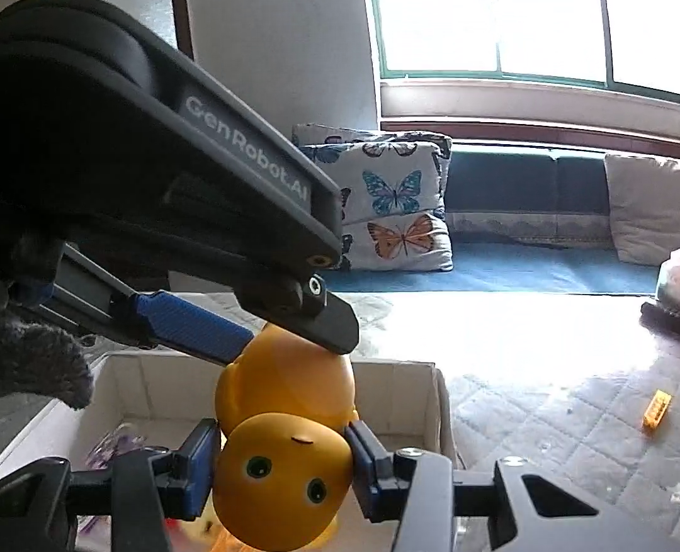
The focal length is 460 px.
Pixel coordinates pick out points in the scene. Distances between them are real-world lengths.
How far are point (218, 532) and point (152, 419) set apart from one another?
17.9 centimetres

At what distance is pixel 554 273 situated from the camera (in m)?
1.503

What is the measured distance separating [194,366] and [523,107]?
2455 mm

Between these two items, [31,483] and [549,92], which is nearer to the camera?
[31,483]

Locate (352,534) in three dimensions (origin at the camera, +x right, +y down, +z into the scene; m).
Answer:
(0.012, 0.163, 0.266)

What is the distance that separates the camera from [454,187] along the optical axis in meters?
1.804

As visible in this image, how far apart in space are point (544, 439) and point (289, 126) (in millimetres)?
1823

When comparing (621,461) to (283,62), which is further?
(283,62)

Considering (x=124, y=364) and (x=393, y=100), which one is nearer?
(x=124, y=364)

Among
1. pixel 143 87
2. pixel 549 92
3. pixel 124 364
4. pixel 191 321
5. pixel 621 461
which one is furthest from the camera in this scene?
pixel 549 92

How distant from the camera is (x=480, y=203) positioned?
1802 mm

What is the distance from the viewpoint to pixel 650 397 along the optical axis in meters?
0.369

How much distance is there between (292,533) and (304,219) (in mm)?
76

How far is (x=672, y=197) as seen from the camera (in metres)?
1.551

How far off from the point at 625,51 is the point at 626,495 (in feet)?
9.560

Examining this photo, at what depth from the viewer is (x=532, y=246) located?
1.765 m

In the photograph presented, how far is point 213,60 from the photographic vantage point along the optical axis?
188.4 centimetres

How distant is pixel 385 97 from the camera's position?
240.0 cm

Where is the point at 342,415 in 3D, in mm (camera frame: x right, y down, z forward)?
(1, 42, 138)

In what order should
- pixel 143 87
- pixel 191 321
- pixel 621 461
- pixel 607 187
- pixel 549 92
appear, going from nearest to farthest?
pixel 143 87
pixel 191 321
pixel 621 461
pixel 607 187
pixel 549 92

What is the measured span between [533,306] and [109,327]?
20.79 inches

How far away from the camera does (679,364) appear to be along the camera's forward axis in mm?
410

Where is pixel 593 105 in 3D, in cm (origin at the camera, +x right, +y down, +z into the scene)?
(143.7, -96.6, 222.5)
